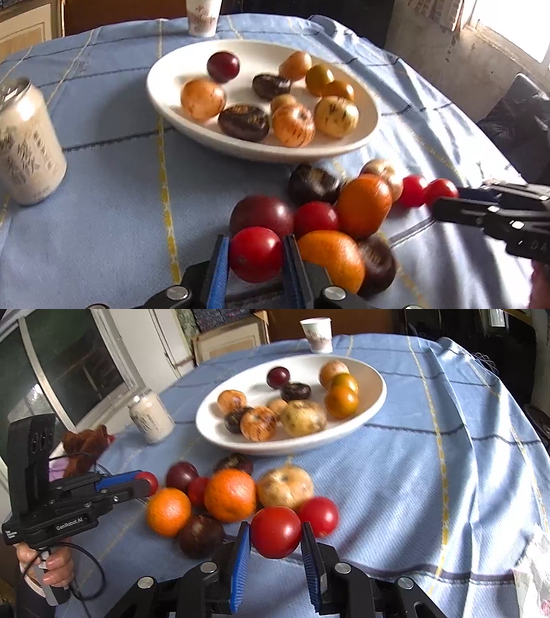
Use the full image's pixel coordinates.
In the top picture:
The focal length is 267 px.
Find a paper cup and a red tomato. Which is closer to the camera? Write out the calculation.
Paper cup: at (203, 14), depth ≈ 41.6 cm
Red tomato: at (255, 254), depth ≈ 10.9 cm
Compare the depths: 10.9 < 41.6
Answer: red tomato
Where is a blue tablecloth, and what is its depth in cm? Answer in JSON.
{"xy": [107, 230], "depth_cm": 16.6}
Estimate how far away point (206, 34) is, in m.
0.46
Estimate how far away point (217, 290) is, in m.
0.08
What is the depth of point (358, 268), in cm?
13.1
